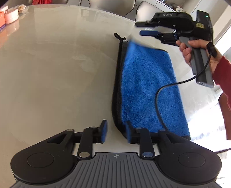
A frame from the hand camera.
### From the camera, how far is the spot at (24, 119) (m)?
roughly 0.132 m

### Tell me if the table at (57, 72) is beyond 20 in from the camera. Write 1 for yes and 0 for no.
0

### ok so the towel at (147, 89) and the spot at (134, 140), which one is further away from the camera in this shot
the towel at (147, 89)

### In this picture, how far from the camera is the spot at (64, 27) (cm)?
roughly 28.3 cm

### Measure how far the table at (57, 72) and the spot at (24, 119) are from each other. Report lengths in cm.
roughly 11.7 cm

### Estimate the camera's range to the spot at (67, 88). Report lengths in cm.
roughly 19.0 cm

